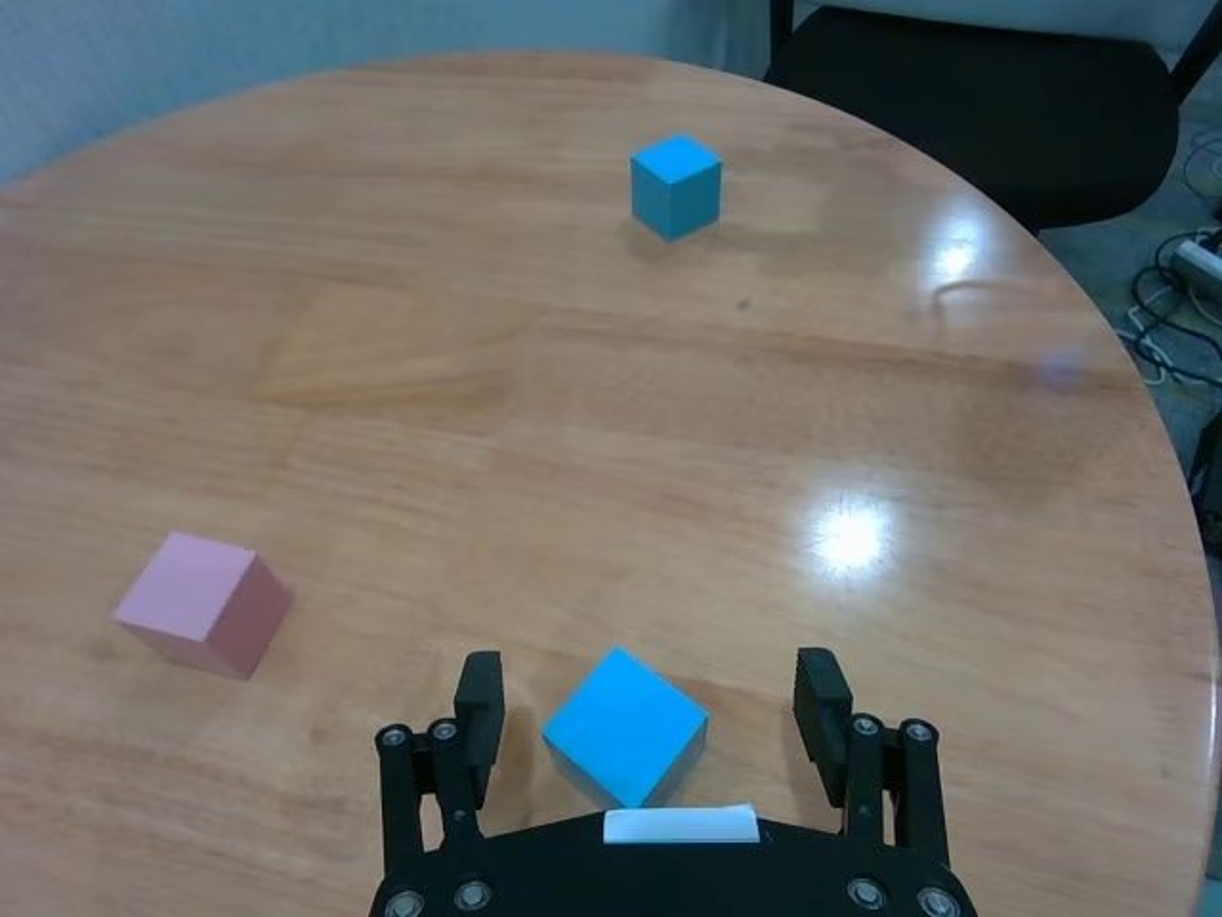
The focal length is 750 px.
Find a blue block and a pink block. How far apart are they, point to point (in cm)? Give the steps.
Blue block: at (631, 730), depth ≈ 18.2 cm
Pink block: at (205, 602), depth ≈ 21.1 cm
Gap in the image plane ≈ 12.2 cm
Depth gap = 21.1 - 18.2 = 2.9 cm
Total distance = sqrt(gap in the image plane^2 + depth gap^2) = sqrt(12.2^2 + 2.9^2) = 12.5 cm
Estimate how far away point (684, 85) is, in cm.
43.1
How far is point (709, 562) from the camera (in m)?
0.243
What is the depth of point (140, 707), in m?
0.225
